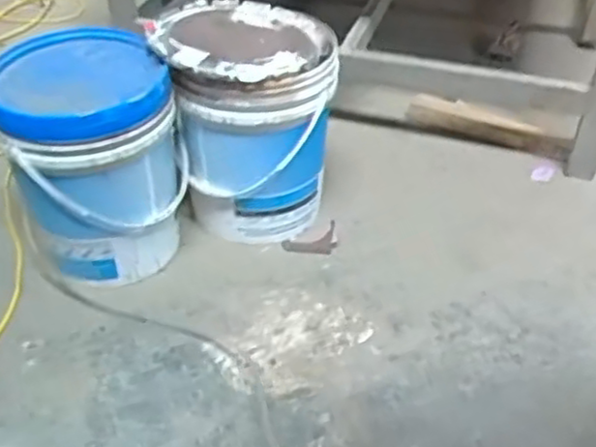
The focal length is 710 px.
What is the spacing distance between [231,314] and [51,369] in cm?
32.5

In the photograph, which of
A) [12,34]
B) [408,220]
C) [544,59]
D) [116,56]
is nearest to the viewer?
[116,56]

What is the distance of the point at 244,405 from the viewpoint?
1137 millimetres

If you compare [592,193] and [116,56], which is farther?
[592,193]

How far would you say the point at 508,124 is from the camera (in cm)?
171.0

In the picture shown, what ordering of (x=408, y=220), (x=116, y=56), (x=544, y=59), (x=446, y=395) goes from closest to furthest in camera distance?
(x=446, y=395) < (x=116, y=56) < (x=408, y=220) < (x=544, y=59)

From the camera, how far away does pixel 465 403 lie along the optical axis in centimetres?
114.6

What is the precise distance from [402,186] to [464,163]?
21.4cm

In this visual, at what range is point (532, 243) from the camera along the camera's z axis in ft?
4.884

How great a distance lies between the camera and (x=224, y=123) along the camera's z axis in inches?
49.26

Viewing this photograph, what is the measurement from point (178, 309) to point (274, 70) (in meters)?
0.466

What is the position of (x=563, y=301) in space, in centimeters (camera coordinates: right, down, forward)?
(49.6, 14.6, 134.1)

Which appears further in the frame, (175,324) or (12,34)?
(12,34)

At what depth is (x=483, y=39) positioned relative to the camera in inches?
84.06

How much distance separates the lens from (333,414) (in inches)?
44.21

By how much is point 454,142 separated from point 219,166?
72.0cm

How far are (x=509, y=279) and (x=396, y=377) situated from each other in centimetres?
35.8

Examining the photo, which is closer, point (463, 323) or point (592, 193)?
point (463, 323)

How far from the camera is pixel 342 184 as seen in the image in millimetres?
1559

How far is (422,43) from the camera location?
215.0 centimetres

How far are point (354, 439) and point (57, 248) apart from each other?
634mm

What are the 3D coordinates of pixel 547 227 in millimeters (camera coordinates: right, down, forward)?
(534, 10, 1542)

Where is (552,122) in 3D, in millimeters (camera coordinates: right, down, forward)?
(575, -228, 1628)
